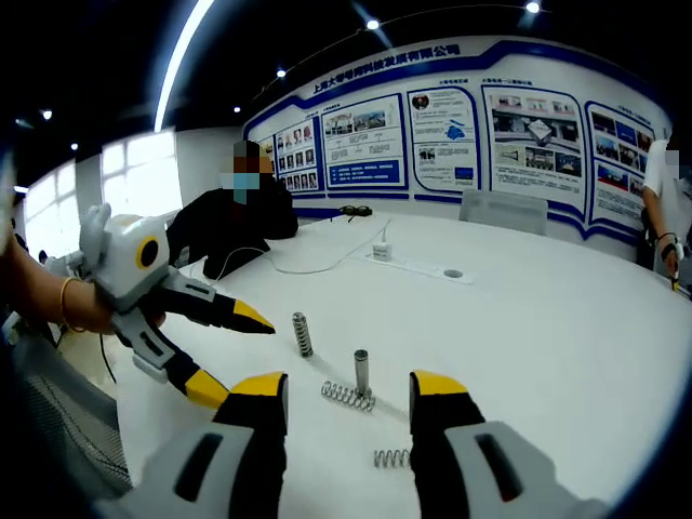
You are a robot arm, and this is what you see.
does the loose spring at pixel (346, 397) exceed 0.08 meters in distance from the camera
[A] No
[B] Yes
B
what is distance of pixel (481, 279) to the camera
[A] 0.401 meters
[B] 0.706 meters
A
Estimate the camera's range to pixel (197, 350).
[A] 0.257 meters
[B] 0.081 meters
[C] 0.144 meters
A
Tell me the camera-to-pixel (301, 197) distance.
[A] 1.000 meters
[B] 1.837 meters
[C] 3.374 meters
C
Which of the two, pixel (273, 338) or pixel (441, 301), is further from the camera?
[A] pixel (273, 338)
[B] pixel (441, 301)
B
